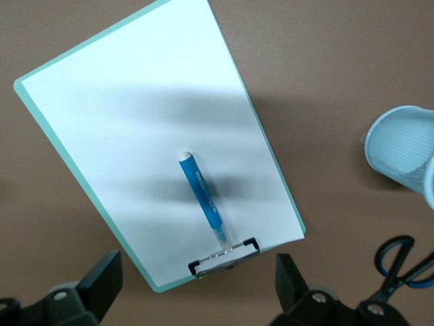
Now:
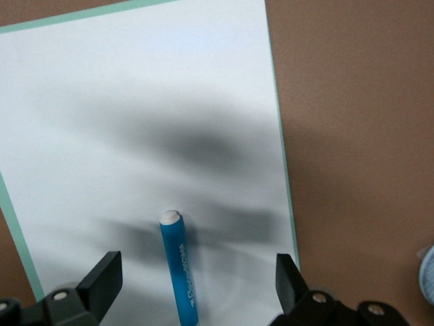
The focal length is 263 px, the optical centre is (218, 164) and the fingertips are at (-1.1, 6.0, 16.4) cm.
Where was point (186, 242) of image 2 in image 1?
[200, 169]
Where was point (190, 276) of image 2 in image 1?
[208, 191]
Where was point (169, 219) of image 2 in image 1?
[183, 156]
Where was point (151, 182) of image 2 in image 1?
[167, 138]
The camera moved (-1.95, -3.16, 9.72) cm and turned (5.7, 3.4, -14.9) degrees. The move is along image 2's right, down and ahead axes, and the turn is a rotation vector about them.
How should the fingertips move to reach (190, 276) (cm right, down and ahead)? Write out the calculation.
In image 1: (208, 191)
Lens distortion: small
Corrected for the turn = (208, 191) rotated by (-5.7, -3.4, 14.9) degrees = (182, 212)
Shift in y = 212 − 276 = -64 px
Pixels from centre = 212 − 164 = 48 px
Depth = (focal length × move down − pixels from centre × move ahead) ÷ shift = (263 × (-3.16) − 48 × 9.72) ÷ (-64) = (-831.08 − 466.56) ÷ (-64) = -1297.64 ÷ (-64) = 20.3 cm
Right of the camera = (x − centre x) × depth ÷ focal length = (190 − 218) × 20.3 ÷ 263 = -2.2 cm
Down from the camera = (y − centre y) × depth ÷ focal length = (276 − 164) × 20.3 ÷ 263 = 8.6 cm
Offset = (right, down, depth) − fingertips = (-2.2, 8.6, 20.3) − (-1.1, 6.0, 16.4) = (-1.1, 2.6, 3.9) cm
Would closing now pinch that exact spot? no
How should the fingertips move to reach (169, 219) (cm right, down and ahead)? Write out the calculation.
In image 1: (183, 156)
Lens distortion: small
Corrected for the turn = (183, 156) rotated by (-5.7, -3.4, 14.9) degrees = (167, 171)
Shift in y = 171 − 219 = -48 px
Pixels from centre = 171 − 164 = 7 px
Depth = (focal length × move down − pixels from centre × move ahead) ÷ shift = (263 × (-3.16) − 7 × 9.72) ÷ (-48) = (-831.08 − 68.04) ÷ (-48) = -899.12 ÷ (-48) = 18.7 cm
Right of the camera = (x − centre x) × depth ÷ focal length = (169 − 218) × 18.7 ÷ 263 = -3.5 cm
Down from the camera = (y − centre y) × depth ÷ focal length = (219 − 164) × 18.7 ÷ 263 = 3.9 cm
Offset = (right, down, depth) − fingertips = (-3.5, 3.9, 18.7) − (-1.1, 6.0, 16.4) = (-2.4, -2.1, 2.3) cm
Would closing now pinch that exact spot? no
